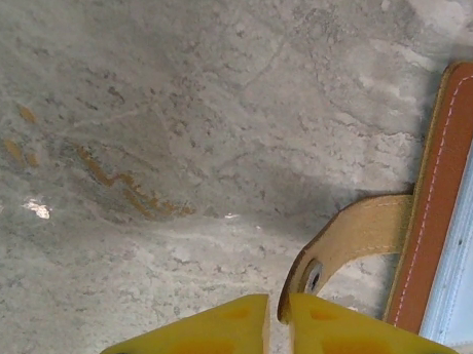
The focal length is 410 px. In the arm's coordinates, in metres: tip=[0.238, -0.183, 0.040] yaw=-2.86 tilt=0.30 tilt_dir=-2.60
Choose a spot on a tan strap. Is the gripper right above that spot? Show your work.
Tan strap: pixel (356, 236)
Where the gripper would land: (250, 249)
Gap right in the image ≈ 0.034 m
Gap up in the image ≈ -0.001 m
Image right, in the arm's axes = (cos(yaw), sin(yaw)) = (cos(-2.86), sin(-2.86)) = (-0.961, -0.278)
Image up, in the arm's axes = (-sin(yaw), cos(yaw)) = (0.278, -0.961)
Move = gap right · image right + gap up · image up = 0.034 · (-0.961, -0.278) + (-0.001) · (0.278, -0.961) = (-0.033, -0.008) m
Goal = tip + move = (0.238, -0.183) + (-0.033, -0.008) = (0.205, -0.191) m
Distance to move = √((-0.033)² + (-0.008)²) = 0.034 m
Lined up (within 0.02 m)? 0.034 ≥ 0.02, so no
